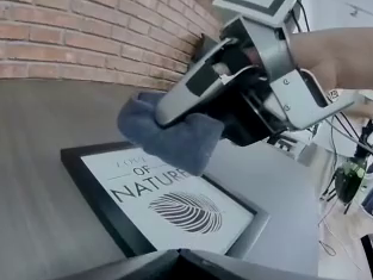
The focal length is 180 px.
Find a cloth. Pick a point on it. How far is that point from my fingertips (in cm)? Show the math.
Where the fingertips would meet: at (187, 247), depth ~ 11.0 cm
Cloth: at (169, 132), depth ~ 17.5 cm
Ahead = object depth - fingertip depth = 17.5 - 11.0 = 6.5 cm
Right of the fingertips ~ -1.3 cm
Down from the fingertips ~ -8.4 cm
Total distance = sqrt(ahead**2 + right**2 + down**2) = sqrt(6.5**2 + (-1.3)**2 + (-8.4)**2) = 10.7 cm
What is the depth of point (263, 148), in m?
0.52
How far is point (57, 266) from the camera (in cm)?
9.4
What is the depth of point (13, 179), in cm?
13.7
